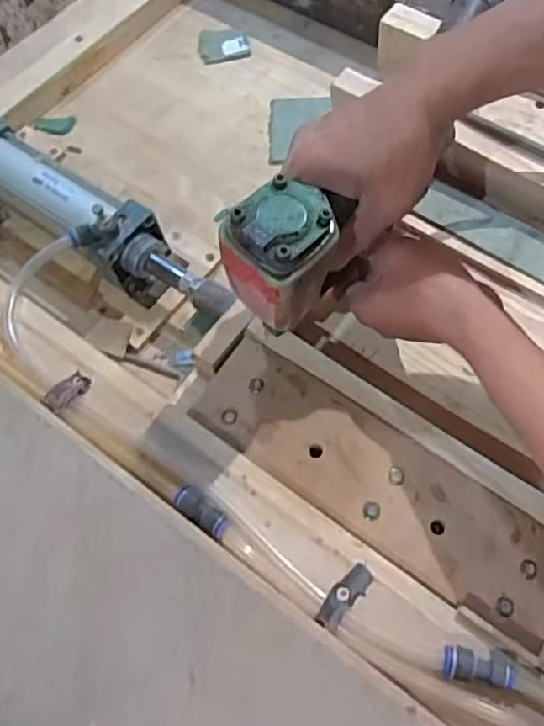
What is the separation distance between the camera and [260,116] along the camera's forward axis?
27.22 inches

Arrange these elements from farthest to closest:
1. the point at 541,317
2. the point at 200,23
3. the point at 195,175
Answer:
1. the point at 200,23
2. the point at 195,175
3. the point at 541,317

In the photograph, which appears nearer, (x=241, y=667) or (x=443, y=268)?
(x=241, y=667)

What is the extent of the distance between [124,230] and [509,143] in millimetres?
366

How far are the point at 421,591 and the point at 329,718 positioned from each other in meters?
0.116

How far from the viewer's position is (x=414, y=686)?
397 millimetres

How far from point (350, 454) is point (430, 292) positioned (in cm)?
13.3

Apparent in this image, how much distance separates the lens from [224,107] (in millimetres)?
697

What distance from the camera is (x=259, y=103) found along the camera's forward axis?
27.32 inches

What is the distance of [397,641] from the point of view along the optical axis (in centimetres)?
40.9

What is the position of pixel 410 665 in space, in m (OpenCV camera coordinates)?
(0.085, 0.175, 0.401)

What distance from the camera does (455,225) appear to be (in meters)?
0.588

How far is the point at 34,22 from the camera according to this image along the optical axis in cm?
103.1

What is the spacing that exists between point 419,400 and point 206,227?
10.90 inches

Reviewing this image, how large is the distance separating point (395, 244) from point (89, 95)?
47.2 cm

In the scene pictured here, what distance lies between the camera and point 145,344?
59.7 cm

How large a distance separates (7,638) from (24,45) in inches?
26.56

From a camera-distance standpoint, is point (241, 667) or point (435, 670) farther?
point (435, 670)

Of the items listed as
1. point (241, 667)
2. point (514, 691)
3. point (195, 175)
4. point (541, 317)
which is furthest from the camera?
point (195, 175)

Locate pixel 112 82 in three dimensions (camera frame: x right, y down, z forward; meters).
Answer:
(-0.187, -0.336, 0.735)

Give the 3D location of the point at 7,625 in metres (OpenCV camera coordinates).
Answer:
(-0.134, 0.132, 0.372)

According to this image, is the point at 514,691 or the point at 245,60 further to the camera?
the point at 245,60

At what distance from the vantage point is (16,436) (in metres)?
0.413
